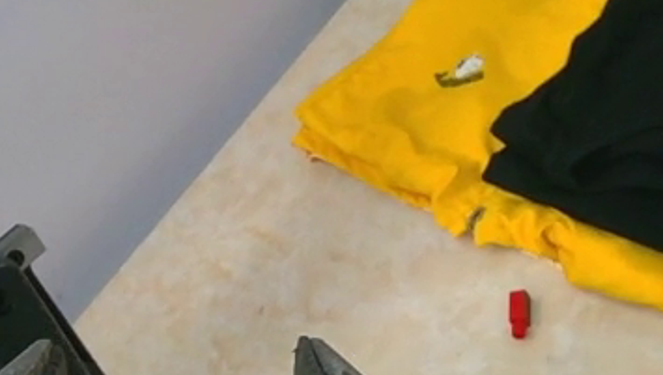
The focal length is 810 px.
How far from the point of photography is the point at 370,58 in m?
0.821

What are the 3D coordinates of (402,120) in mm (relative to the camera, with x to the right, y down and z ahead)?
(59, -58, 738)

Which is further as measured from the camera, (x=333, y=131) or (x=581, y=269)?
(x=333, y=131)

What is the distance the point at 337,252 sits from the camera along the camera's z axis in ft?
2.340

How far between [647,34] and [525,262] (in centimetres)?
18.9

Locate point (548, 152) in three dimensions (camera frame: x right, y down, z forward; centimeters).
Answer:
(15.0, -2.4, 60.6)

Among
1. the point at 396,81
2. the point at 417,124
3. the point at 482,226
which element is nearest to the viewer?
the point at 482,226

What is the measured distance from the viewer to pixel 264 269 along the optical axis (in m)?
0.744

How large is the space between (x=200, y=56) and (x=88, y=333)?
32.9cm

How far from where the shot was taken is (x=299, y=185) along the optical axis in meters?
0.794

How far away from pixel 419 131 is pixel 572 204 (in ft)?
0.564

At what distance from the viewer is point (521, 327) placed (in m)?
0.577

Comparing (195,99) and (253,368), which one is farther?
(195,99)

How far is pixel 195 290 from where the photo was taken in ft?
2.533

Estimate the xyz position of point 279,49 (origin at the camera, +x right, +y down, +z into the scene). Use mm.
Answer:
(-65, -162, 969)

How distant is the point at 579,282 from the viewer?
1.852ft

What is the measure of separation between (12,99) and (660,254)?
587 millimetres

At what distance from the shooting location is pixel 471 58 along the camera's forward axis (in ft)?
2.472

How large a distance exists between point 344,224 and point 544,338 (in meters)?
0.219

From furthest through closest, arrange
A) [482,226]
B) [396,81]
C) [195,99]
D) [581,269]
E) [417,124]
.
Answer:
[195,99] > [396,81] > [417,124] > [482,226] > [581,269]

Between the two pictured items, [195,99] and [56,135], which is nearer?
[56,135]

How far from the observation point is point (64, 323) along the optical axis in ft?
0.731

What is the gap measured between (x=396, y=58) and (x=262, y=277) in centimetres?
25.1
